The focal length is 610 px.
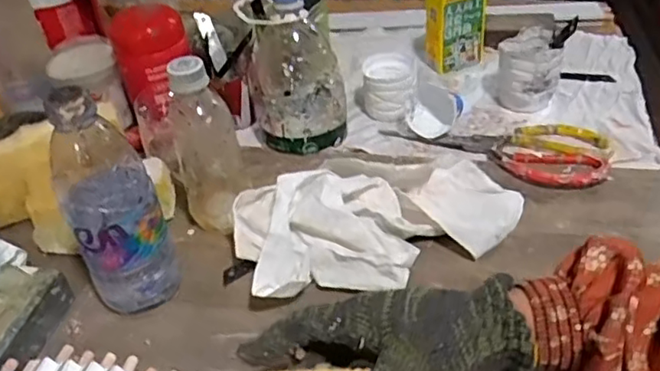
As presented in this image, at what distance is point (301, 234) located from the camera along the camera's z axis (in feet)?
1.697

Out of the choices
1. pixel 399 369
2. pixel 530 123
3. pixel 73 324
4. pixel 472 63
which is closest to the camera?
pixel 399 369

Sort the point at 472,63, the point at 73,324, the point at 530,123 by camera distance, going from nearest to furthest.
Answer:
the point at 73,324, the point at 530,123, the point at 472,63

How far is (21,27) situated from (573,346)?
643 millimetres

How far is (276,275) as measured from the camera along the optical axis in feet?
1.603

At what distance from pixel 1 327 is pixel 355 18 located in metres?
0.631

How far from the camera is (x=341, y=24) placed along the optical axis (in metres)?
0.882

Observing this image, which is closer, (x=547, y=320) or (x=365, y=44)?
(x=547, y=320)

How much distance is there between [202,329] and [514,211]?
28.4 cm

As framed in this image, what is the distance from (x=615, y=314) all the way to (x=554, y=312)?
3.2 cm

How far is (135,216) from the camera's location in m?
0.451

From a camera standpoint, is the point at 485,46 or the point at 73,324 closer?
the point at 73,324

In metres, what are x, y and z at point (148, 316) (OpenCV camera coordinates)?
(-0.151, 0.109, 0.508)

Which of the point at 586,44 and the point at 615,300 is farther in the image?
the point at 586,44

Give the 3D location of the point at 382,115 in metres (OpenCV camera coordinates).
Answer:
(0.061, -0.081, 0.705)

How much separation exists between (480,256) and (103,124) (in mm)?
320

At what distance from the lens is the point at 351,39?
33.56 inches

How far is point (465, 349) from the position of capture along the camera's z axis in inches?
12.65

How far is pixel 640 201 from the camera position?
553 mm

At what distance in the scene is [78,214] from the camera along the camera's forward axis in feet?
1.432

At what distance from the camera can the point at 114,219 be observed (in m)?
0.442

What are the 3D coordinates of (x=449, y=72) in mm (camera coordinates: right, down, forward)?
(152, -144, 777)

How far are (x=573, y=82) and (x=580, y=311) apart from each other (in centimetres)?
47.0
